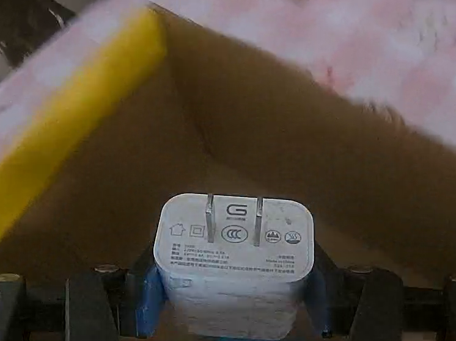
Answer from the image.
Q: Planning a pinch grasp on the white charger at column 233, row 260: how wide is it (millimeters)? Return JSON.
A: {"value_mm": 38}
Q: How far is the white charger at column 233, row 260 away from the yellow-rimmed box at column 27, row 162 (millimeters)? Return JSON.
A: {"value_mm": 90}
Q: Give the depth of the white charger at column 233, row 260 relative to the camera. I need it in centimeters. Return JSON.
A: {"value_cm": 10.8}
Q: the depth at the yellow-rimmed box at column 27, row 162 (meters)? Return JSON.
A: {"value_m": 0.154}
